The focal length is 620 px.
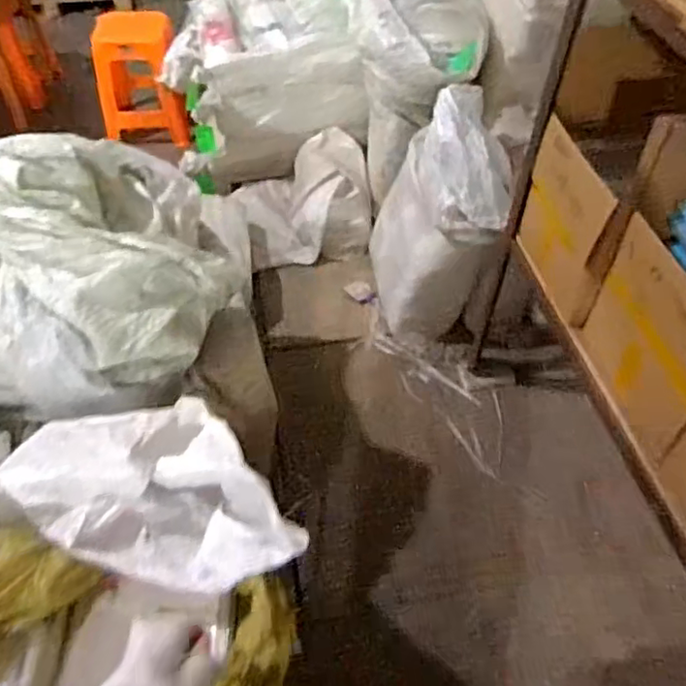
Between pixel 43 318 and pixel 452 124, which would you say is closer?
pixel 43 318

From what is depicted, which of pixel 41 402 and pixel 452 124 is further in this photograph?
pixel 452 124

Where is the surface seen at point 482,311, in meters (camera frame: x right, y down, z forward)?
(0.381, -0.086, 1.706)

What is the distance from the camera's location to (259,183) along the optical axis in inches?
92.01

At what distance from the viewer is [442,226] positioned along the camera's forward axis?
157.3 centimetres

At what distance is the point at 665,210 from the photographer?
3.269 feet

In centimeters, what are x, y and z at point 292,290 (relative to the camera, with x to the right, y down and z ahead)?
(-16.4, -17.0, 200.5)

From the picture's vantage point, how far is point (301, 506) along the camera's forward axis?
150.3 cm

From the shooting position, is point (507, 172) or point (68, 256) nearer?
point (68, 256)

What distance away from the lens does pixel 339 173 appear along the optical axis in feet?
6.620

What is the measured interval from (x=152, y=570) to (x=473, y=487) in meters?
0.872

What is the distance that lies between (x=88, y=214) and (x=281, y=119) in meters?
1.151

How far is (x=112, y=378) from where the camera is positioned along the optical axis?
1.145 meters

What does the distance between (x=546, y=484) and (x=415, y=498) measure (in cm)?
31.9

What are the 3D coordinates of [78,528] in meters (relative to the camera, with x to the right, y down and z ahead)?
(-0.397, 0.279, 0.937)

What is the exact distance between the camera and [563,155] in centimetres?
112.1

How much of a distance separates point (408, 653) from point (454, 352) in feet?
2.695

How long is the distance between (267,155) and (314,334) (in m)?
0.737

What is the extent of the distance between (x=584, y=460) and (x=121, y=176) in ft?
4.161

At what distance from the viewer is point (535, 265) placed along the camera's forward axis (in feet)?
4.424

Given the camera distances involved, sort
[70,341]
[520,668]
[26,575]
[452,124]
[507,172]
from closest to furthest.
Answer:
[26,575] < [70,341] < [520,668] < [452,124] < [507,172]

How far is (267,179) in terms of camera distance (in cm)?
235.8

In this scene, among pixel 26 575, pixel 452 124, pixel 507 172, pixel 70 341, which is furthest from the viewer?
pixel 507 172
